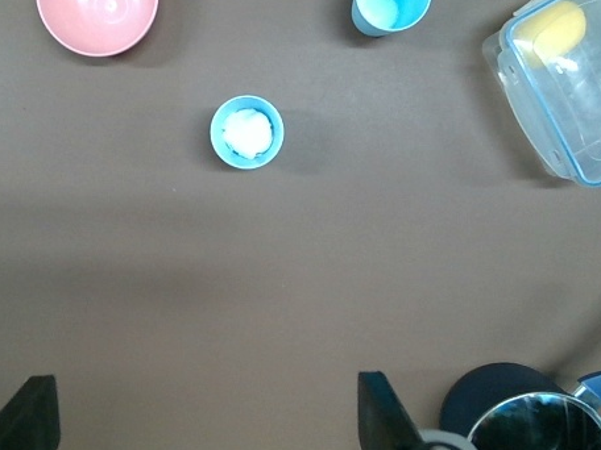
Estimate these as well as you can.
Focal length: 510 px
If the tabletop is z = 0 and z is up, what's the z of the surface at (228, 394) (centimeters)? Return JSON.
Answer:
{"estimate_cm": 0.0}
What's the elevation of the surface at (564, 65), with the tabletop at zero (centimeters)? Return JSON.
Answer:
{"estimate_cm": 5.7}
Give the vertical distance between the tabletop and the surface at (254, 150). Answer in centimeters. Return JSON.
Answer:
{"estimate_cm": 2.4}
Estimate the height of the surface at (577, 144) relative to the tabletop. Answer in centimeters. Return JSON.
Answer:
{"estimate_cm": 5.1}
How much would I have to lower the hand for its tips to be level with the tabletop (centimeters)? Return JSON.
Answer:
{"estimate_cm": 45.8}
